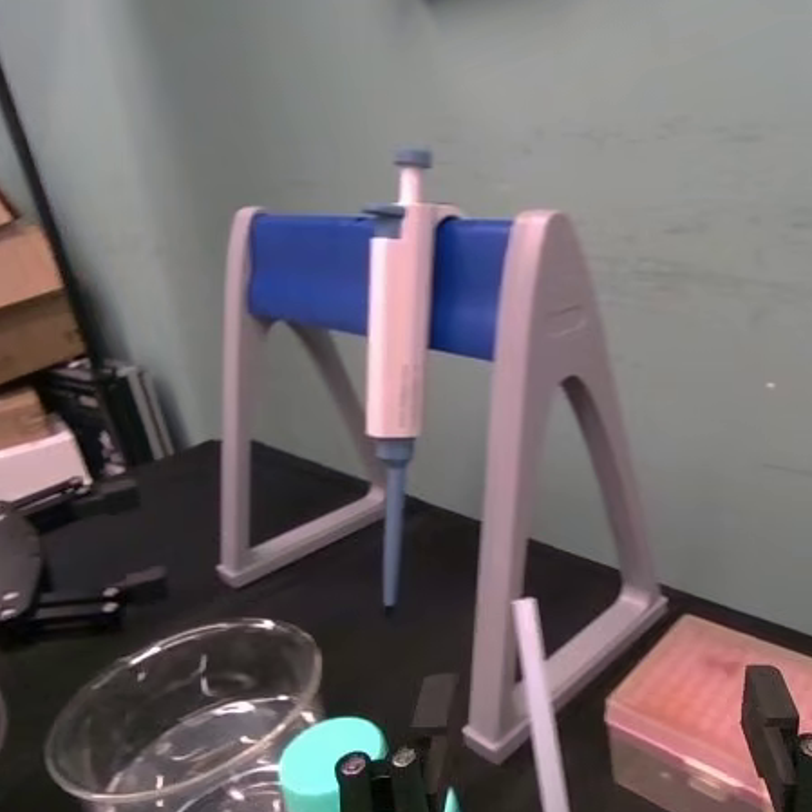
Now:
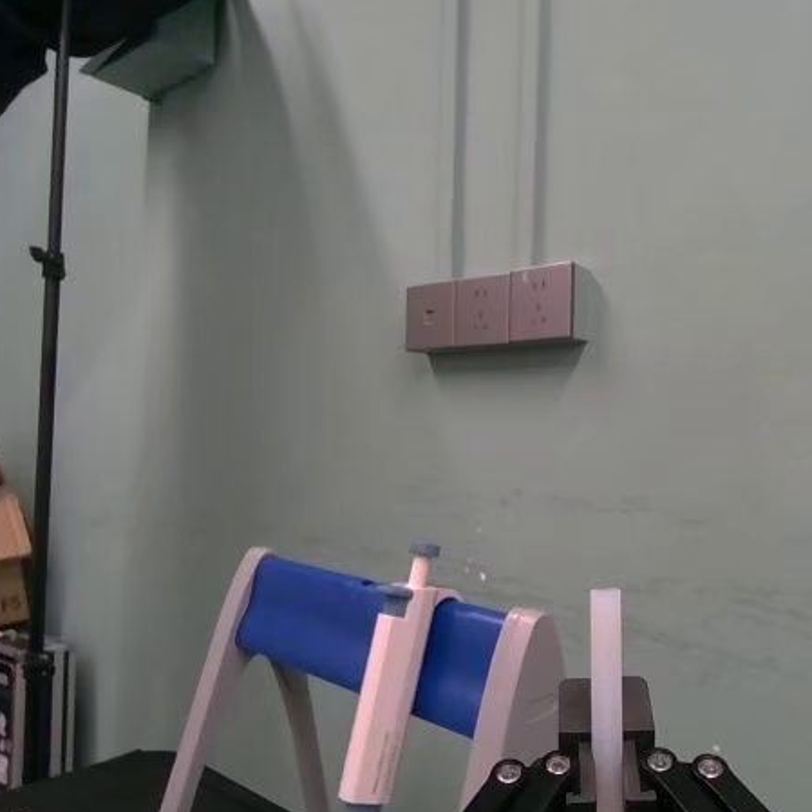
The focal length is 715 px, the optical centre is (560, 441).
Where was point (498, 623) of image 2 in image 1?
[505, 231]
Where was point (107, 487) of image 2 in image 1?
[119, 205]
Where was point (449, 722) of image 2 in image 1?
[469, 349]
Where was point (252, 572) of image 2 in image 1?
[246, 233]
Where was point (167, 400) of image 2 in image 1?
[145, 93]
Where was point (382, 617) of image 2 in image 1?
[376, 241]
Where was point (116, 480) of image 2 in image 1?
[125, 195]
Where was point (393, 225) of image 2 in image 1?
out of view
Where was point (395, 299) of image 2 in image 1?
out of view
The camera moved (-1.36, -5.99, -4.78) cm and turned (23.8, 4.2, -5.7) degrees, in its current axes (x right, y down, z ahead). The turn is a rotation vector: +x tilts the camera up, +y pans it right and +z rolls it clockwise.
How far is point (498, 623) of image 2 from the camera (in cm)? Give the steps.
Match in image 1: (505, 231)
Lens distortion: small
Corrected for the turn = (505, 231) rotated by (-23.8, -4.2, 5.7) degrees = (460, 527)
Shift in y = 527 − 623 = -96 px
Pixels from centre = 527 − 441 = 86 px
Depth = (focal length × move down − pixels from centre × move ahead) / shift = (715 × (-5.99) − 86 × (-4.78)) / (-96) = (-4282.85 − (-411.08)) / (-96) = -3871.77 / (-96) = 40.3 cm
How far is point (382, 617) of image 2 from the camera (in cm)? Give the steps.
Match in image 1: (376, 241)
Lens distortion: small
Corrected for the turn = (376, 241) rotated by (-23.8, -4.2, 5.7) degrees = (331, 523)
Shift in y = 523 − 617 = -94 px
Pixels from centre = 523 − 441 = 82 px
Depth = (focal length × move down − pixels from centre × move ahead) / shift = (715 × (-5.99) − 82 × (-4.78)) / (-94) = (-4282.85 − (-391.96)) / (-94) = -3890.89 / (-94) = 41.4 cm
